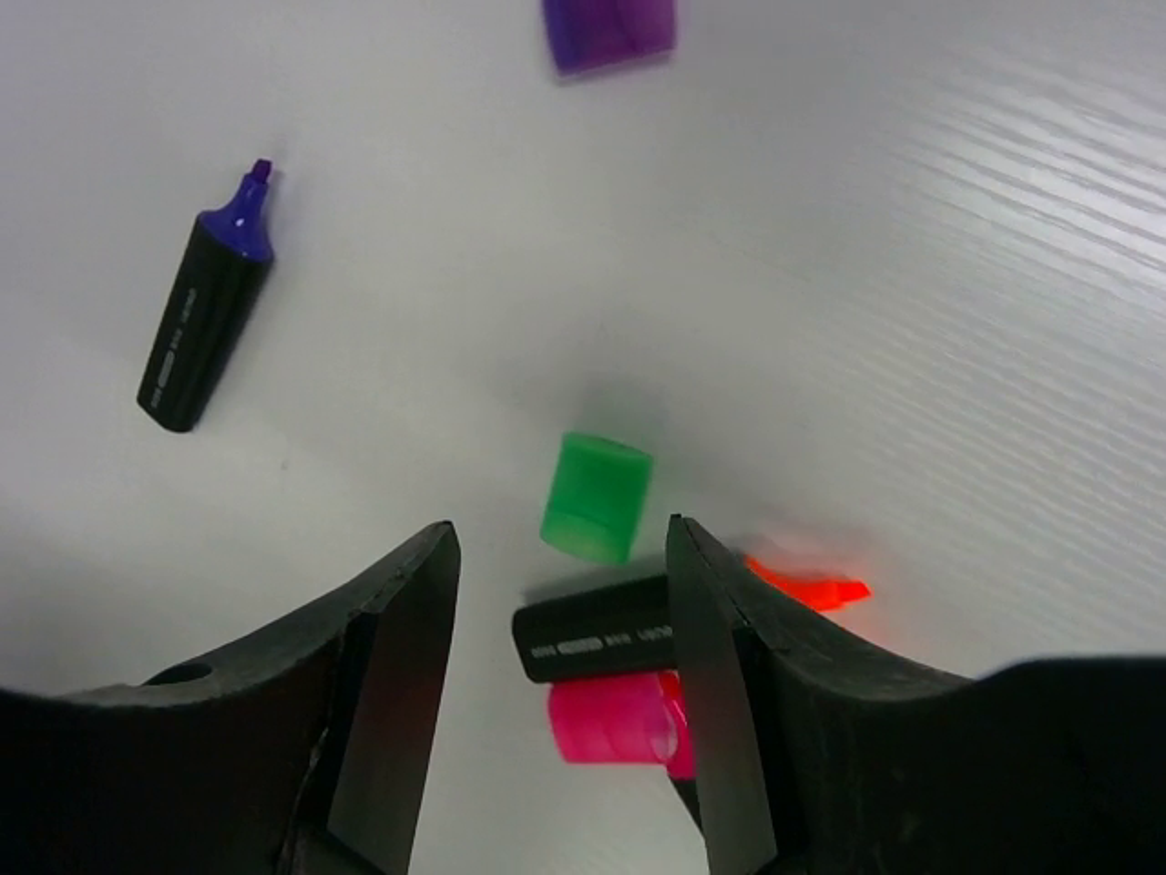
distance from the green cap at x=602, y=474 to the pink cap at x=625, y=719 is roughly 6.9 centimeters
The purple cap at x=593, y=35 sits 17.4 centimeters from the camera.
The estimated width of the green cap at x=602, y=474 is 2.6 centimeters.
